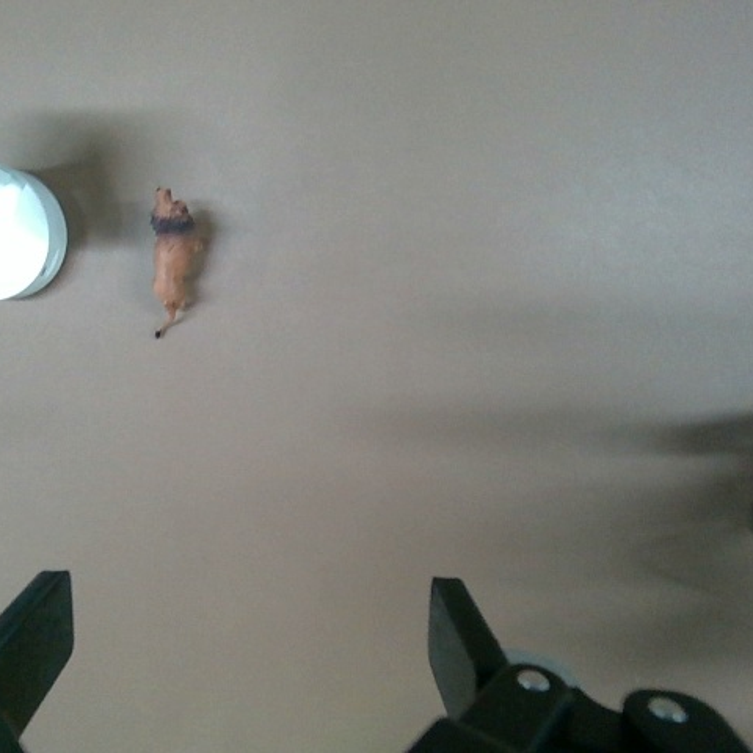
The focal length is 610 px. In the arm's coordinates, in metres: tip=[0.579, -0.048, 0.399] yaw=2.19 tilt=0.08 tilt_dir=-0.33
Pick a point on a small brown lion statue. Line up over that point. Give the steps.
Small brown lion statue: pixel (173, 259)
Where the gripper would land: (308, 391)
Gap right in the picture ≈ -0.107 m
Gap up in the picture ≈ 0.119 m
Picture right, in the arm's axes = (cos(yaw), sin(yaw)) = (cos(2.19), sin(2.19)) = (-0.580, 0.814)
Picture up, in the arm's axes = (-sin(yaw), cos(yaw)) = (-0.814, -0.580)
Move = gap right × picture right + gap up × picture up = -0.107 × (-0.580, 0.814) + 0.119 × (-0.814, -0.580) = (-0.035, -0.156) m
New position = tip + move = (0.579, -0.048) + (-0.035, -0.156) = (0.544, -0.204) m
Length of the move = √((-0.035)² + (-0.156)²) = 0.160 m
Lined up already (within 0.02 m)? 0.160 ≥ 0.02, so no
